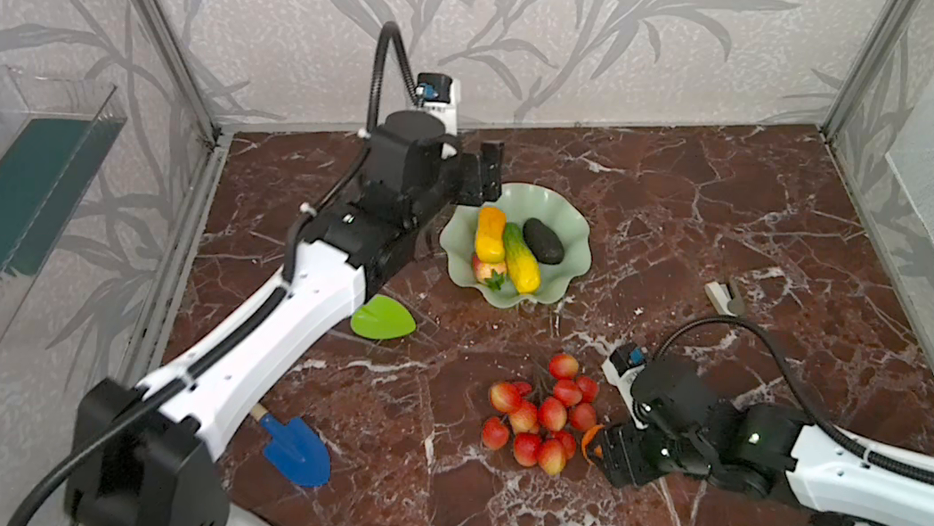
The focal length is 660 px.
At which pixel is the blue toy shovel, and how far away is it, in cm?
(294, 445), 86.0 cm
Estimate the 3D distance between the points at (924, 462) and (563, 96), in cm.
83.6
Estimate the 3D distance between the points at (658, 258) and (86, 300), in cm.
85.2
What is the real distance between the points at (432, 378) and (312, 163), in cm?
47.6
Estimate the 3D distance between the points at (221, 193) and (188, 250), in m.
0.113
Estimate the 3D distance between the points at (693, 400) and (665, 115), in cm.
73.0
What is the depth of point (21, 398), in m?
0.798
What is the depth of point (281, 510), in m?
0.821
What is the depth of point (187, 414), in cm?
43.3
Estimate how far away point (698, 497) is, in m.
0.830
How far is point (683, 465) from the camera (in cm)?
69.1
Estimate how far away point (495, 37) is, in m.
1.137
